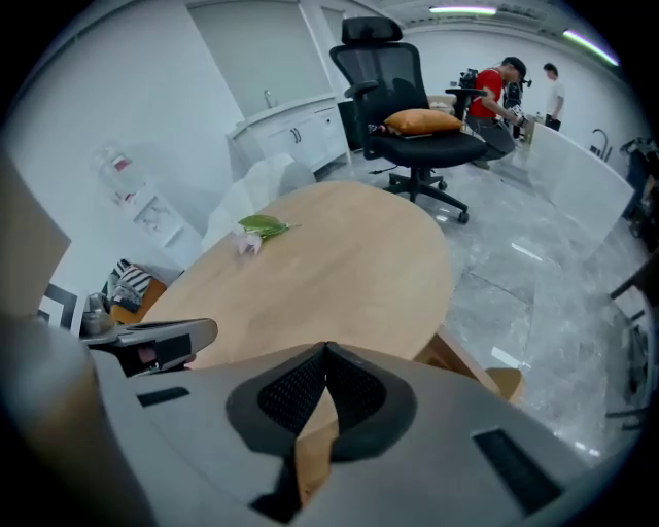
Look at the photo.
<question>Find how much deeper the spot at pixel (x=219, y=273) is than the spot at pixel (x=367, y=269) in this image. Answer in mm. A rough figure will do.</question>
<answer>Approximately 101mm</answer>
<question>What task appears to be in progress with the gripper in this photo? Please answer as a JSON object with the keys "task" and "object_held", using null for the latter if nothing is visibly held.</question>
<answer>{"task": "possibly approaching a flower on a table; the exact task is unclear", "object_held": null}</answer>
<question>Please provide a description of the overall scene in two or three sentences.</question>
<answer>The photo shows a bright indoor room with white walls and a shiny grey floor, seen through a wide-angle lens above a gripper. A light wooden table with a flower lying on it is in front of the gripper, and a black office chair holding an orange cushion stands beyond it. Two people are in the background, one of them wearing a red shirt and a dark cap.</answer>
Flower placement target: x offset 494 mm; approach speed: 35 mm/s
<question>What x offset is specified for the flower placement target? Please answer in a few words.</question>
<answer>494 mm</answer>
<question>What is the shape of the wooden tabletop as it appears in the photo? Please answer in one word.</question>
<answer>Oval</answer>
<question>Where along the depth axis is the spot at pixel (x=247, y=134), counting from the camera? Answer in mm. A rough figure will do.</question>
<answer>Approximately 844mm</answer>
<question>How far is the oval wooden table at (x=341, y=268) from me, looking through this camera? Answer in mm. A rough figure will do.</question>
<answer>Approximately 225mm</answer>
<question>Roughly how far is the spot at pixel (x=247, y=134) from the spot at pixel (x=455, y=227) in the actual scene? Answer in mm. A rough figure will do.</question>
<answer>Approximately 1497mm</answer>
